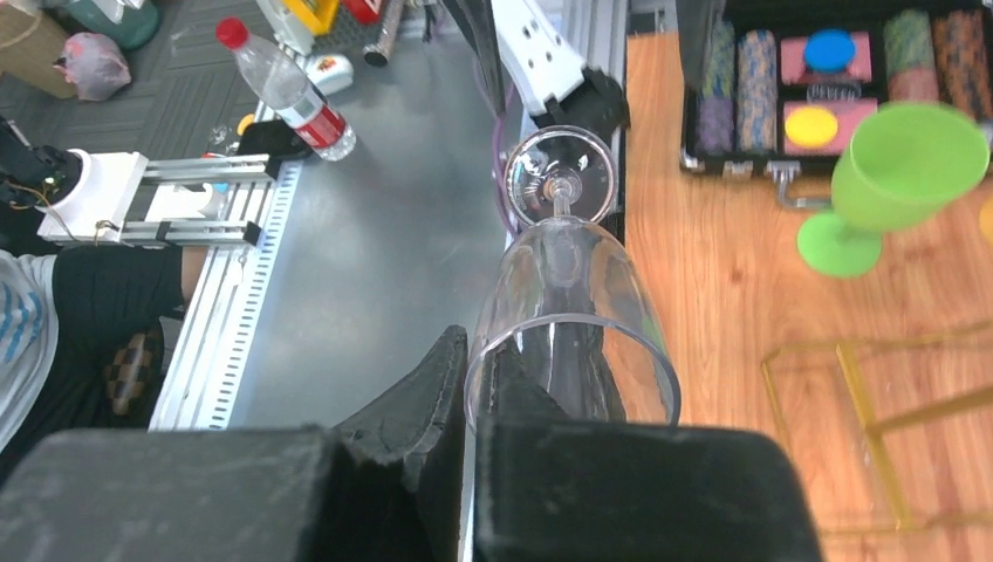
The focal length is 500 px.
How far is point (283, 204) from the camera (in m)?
0.743
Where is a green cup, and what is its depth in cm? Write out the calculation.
Position in the image: (915, 158)
Edges: (850, 141), (915, 224)
Size in pixels = sqrt((915 - 850)**2 + (224 - 141)**2) = 105 px
Real size ~ 7.9 cm
Distance = focal length * real size / size in pixels = 500 * 7.9 / 105 = 37.6 cm
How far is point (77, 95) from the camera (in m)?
2.545
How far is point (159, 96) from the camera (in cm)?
235.1
